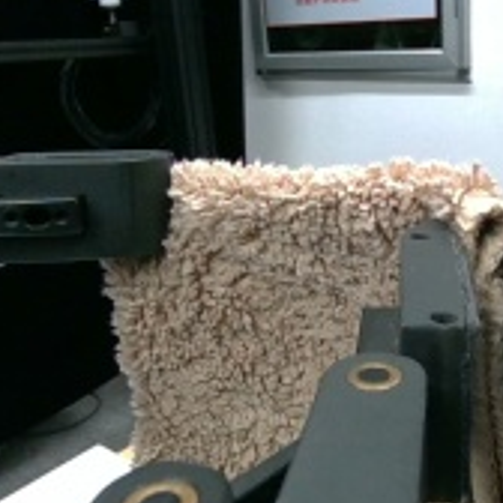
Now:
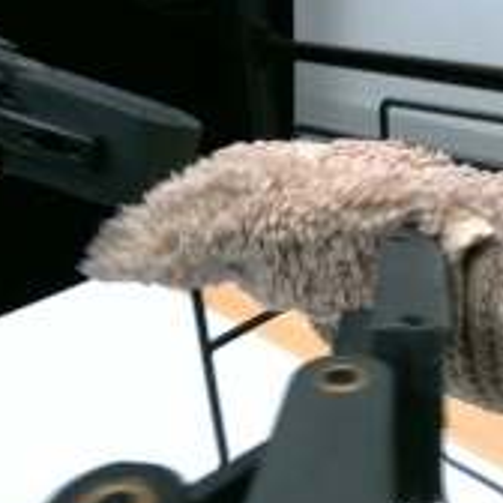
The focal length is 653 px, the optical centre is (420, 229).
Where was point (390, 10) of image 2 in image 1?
[336, 139]
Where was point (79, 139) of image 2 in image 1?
moved
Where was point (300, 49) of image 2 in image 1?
hidden
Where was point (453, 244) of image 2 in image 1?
moved
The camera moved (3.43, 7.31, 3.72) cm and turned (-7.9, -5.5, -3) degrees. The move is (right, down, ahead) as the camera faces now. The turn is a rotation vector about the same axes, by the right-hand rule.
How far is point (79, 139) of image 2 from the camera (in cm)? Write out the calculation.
Match in image 1: it moved, so can't triangulate
Depth ≈ 14.1 cm
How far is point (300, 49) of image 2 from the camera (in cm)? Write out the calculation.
Match in image 1: hidden, so can't triangulate
Depth ≈ 144.0 cm
